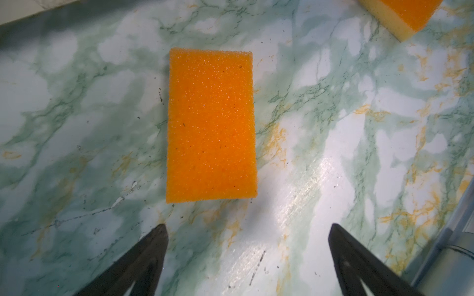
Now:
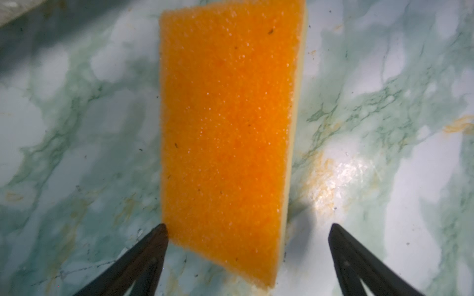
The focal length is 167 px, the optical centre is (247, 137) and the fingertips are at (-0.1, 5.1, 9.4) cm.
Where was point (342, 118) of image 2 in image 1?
[291, 101]
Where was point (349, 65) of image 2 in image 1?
[296, 67]
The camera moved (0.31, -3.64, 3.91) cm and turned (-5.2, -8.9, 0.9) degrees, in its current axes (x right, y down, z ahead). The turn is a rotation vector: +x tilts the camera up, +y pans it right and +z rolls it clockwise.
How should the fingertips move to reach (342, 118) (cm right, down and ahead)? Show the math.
Match in image 1: (291, 101)
Lens distortion: small
Without the rotation = (291, 101) rotated by (5.2, 8.9, -0.9) degrees = (321, 81)
Disparity in y = 81 - 118 = -37 px
Pixels from centre = 81 - 137 = -56 px
Depth = (focal length × move down - pixels from centre × move ahead) / disparity = (167 × (-3.64) - (-56) × 3.91) / (-37) = (-607.88 - (-218.96)) / (-37) = -388.92 / (-37) = 10.5 cm
Right of the camera = (x - centre x) × depth / focal length = (342 - 247) × 10.5 / 167 = 6.0 cm
Down from the camera = (y - centre y) × depth / focal length = (118 - 137) × 10.5 / 167 = -1.2 cm
From the fingertips = (right, down, depth) - fingertips = (6.0, -1.2, 10.5) - (-0.1, 5.1, 9.4) = (6.1, -6.3, 1.1) cm
Between the fingers? no
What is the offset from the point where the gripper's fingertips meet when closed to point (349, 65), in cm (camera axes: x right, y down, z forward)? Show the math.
Match in image 1: (296, 67)
Lens distortion: small, but non-square pixels can throw off triangulation
Depth ≈ 11.6 cm
Right of the camera ≈ 7.1 cm
Down from the camera ≈ -4.7 cm
From the fingertips = (right, down, depth) - fingertips = (7.1, -4.7, 11.6) - (-0.1, 5.1, 9.4) = (7.2, -9.8, 2.2) cm
Between the fingers? no
